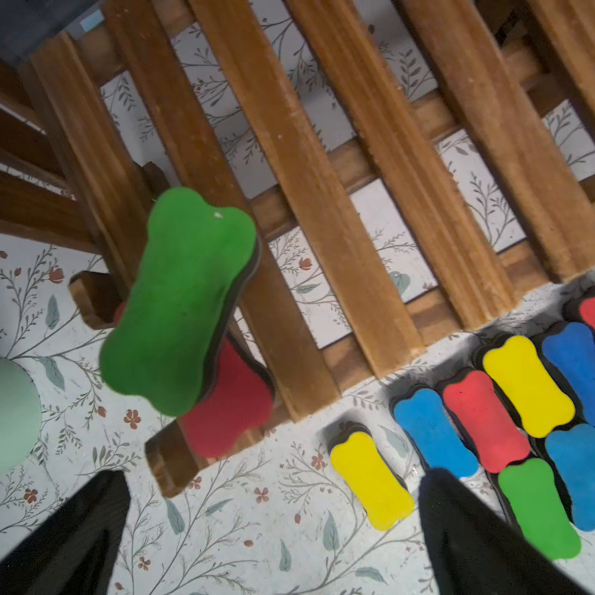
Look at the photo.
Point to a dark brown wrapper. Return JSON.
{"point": null}

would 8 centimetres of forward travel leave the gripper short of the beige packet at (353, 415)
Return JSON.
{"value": null}

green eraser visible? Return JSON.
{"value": true}

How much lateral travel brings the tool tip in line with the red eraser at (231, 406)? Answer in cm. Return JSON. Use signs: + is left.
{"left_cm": 1.4}

